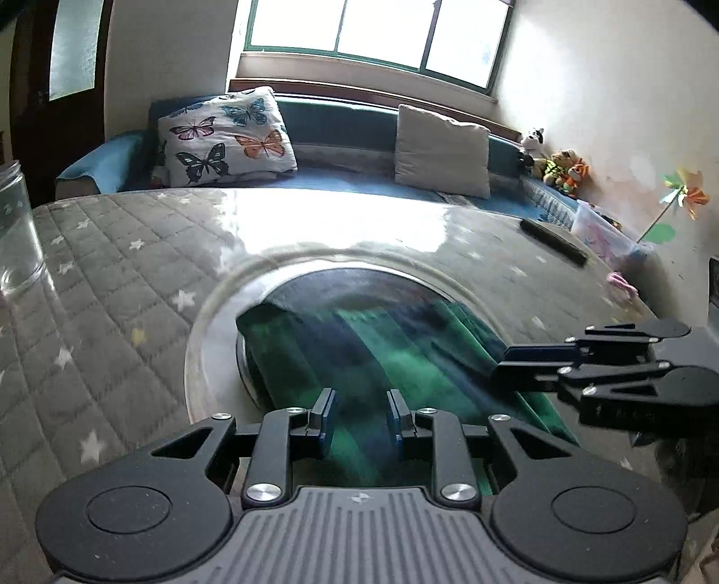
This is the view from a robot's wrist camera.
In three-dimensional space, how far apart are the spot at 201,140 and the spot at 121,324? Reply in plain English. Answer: The straight-line distance between the spot at 201,140 and the spot at 121,324 is 1342 mm.
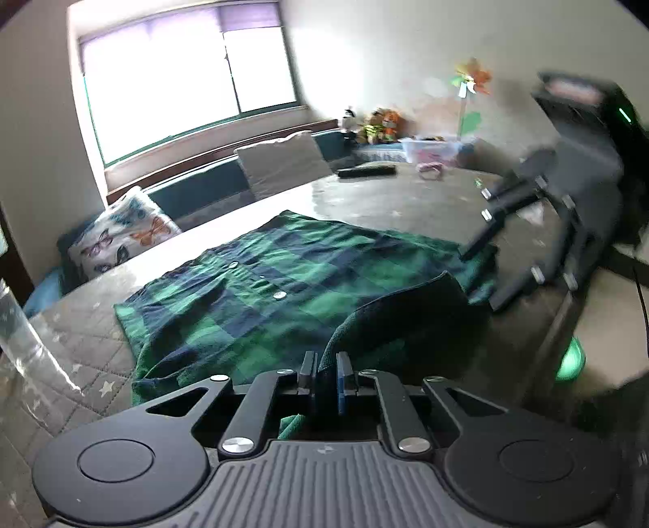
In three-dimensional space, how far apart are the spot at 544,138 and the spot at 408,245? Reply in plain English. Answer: The straight-line distance between the spot at 544,138 and the spot at 408,245 is 1510 mm.
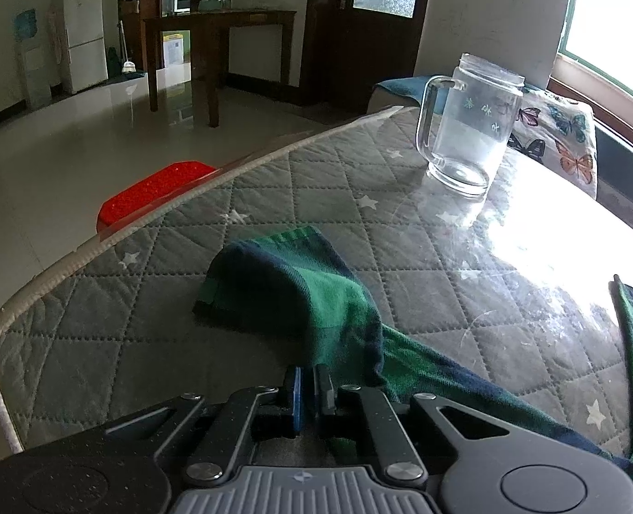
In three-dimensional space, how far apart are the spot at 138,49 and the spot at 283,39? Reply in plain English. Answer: The straight-line distance between the spot at 138,49 and the spot at 283,39 is 2275 mm.
